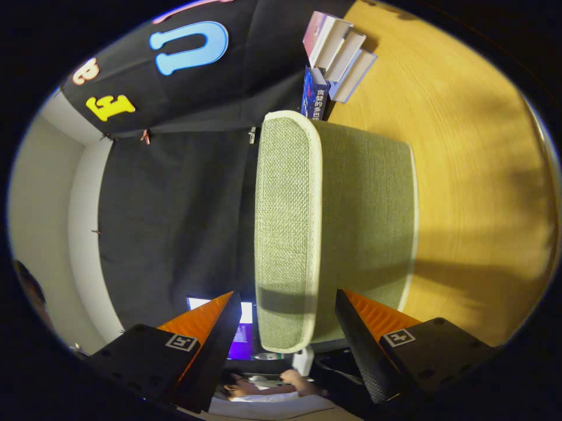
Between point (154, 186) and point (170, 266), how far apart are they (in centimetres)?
61.2

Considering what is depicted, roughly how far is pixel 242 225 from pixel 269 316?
0.925 meters

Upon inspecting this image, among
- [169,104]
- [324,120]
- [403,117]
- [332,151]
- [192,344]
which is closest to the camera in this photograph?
[192,344]

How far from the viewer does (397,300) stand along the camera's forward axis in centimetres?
18.1

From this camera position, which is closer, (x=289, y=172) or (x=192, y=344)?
(x=192, y=344)

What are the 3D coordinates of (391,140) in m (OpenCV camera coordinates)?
(0.128, -0.096, 0.185)

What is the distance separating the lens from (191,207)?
3.483 ft

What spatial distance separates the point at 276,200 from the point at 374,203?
0.327 ft

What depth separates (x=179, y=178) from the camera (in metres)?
1.073

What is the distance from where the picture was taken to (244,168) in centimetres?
105.3

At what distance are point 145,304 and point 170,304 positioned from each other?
0.891 ft

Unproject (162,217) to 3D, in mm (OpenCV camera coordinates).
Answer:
(-759, 45, 1062)

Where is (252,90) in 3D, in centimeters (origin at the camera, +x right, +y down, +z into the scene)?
(-15.2, -68.9, 77.6)

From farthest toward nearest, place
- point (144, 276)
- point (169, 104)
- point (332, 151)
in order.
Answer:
point (144, 276), point (169, 104), point (332, 151)

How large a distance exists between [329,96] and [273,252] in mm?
407

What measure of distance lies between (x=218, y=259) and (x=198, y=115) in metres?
1.000

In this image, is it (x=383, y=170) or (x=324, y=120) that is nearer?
(x=383, y=170)

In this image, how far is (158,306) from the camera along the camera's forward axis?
3.364 ft

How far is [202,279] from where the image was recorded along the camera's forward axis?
1037mm

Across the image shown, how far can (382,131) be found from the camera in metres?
0.248

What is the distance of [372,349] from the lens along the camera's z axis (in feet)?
0.190

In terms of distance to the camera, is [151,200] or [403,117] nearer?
[403,117]

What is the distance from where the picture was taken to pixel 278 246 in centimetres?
14.2
